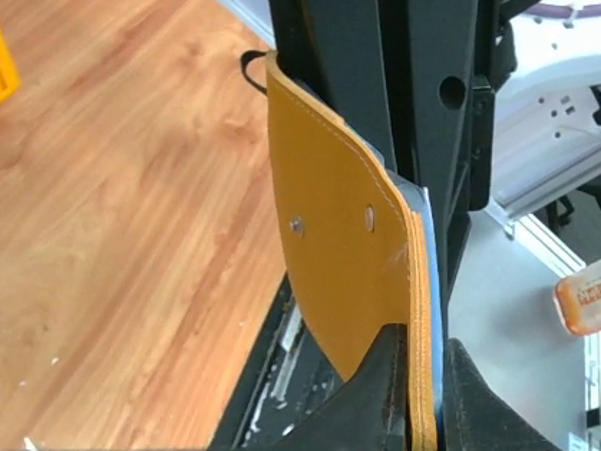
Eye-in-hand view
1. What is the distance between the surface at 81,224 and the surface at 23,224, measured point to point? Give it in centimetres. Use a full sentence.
The surface at 23,224 lies at a distance from the surface at 81,224 of about 4.3 centimetres.
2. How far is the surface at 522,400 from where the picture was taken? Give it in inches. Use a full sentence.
Seen from the camera, the surface at 522,400 lies at a depth of 31.2 inches.
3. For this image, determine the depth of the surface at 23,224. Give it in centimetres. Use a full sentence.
Looking through the camera, the surface at 23,224 is about 54.0 centimetres away.
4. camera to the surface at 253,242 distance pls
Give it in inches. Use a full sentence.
The camera is separated from the surface at 253,242 by 26.1 inches.
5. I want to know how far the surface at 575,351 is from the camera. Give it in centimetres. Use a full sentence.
The surface at 575,351 lies at roughly 92.6 centimetres from the camera.
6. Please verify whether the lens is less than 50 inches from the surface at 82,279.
Yes
